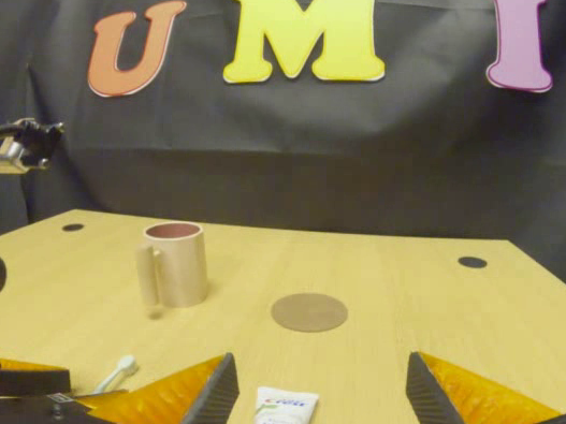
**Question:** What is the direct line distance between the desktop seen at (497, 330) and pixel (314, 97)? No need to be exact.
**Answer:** about 58 centimeters

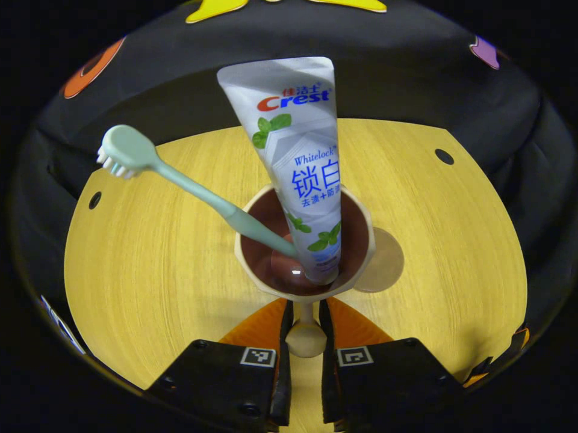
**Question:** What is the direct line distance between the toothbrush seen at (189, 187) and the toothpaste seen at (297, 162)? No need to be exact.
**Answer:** about 5 centimeters

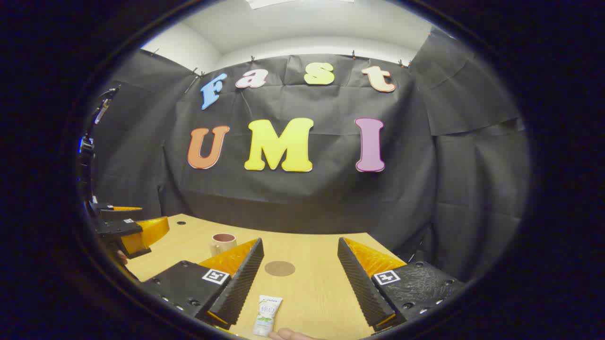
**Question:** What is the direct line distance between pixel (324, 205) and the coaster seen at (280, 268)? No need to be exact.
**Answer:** about 39 centimeters

